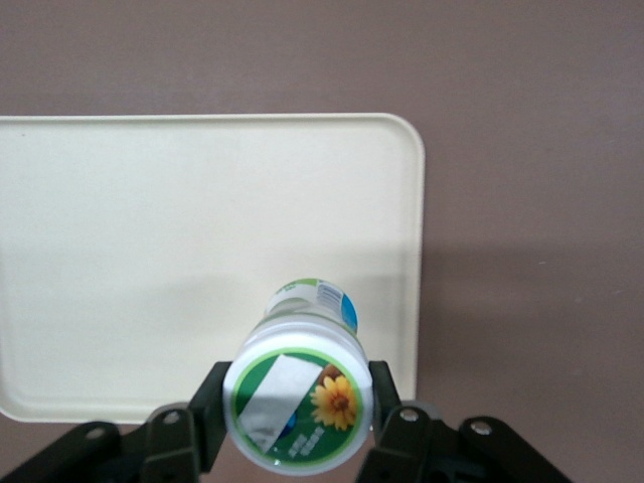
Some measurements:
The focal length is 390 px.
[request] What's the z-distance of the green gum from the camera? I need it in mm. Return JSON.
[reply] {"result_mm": 136}
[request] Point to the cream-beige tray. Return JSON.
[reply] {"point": [151, 230]}
